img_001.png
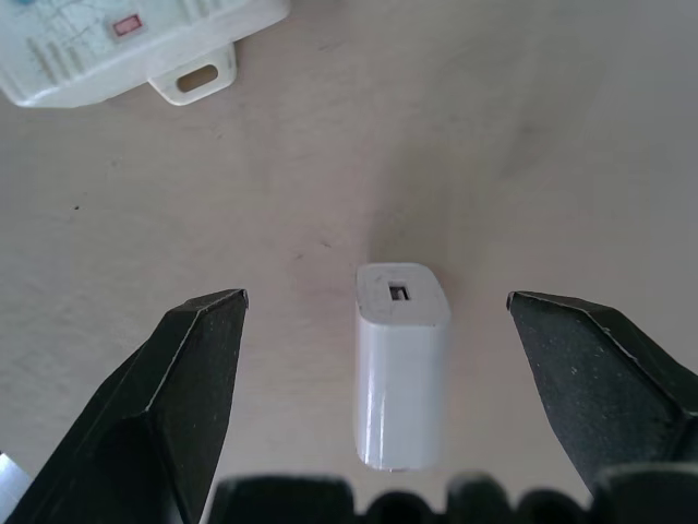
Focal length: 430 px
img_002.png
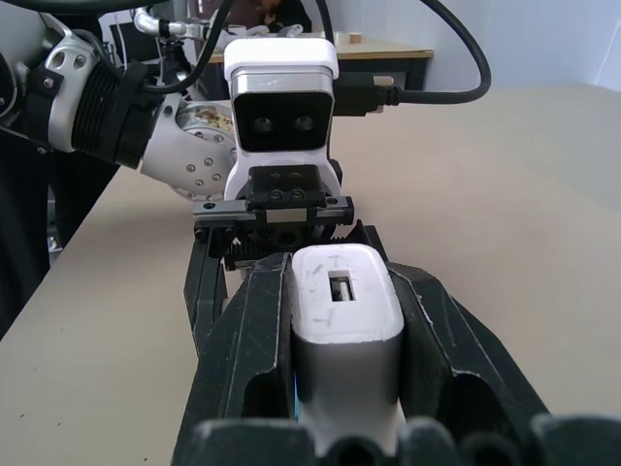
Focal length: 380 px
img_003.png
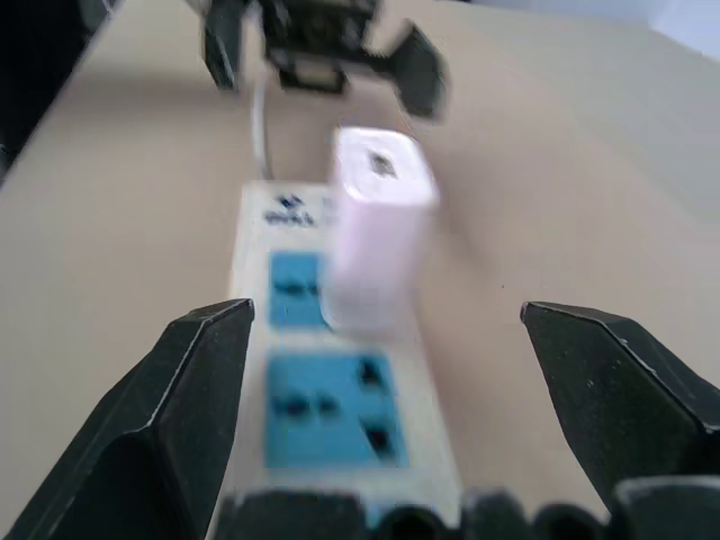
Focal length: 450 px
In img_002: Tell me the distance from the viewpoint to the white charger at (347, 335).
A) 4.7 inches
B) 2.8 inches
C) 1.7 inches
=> B
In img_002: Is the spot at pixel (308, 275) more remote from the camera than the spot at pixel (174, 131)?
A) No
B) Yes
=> A
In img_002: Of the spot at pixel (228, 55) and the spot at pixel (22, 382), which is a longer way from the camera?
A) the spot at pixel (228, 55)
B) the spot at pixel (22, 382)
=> B
